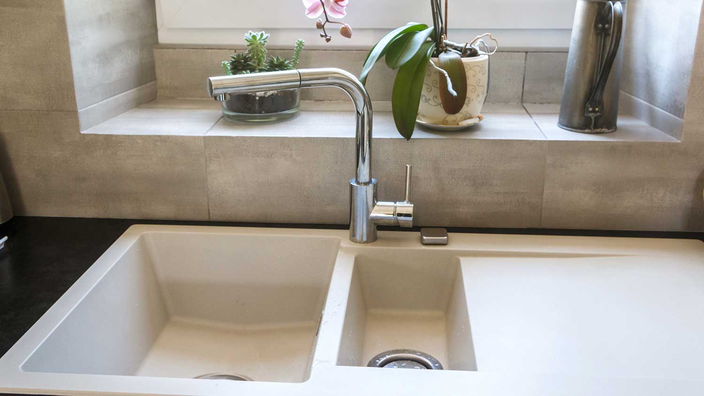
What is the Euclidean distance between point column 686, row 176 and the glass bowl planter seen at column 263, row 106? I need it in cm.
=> about 74.4 centimeters
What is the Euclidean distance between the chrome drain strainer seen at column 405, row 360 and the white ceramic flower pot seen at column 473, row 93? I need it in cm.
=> about 47.3 centimeters
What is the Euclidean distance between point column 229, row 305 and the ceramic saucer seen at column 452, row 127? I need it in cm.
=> about 49.5 centimeters
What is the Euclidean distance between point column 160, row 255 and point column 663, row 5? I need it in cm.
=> about 97.1 centimeters
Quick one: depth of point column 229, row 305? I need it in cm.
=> about 172.0 centimeters
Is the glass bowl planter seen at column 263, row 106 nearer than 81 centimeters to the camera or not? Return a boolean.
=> false
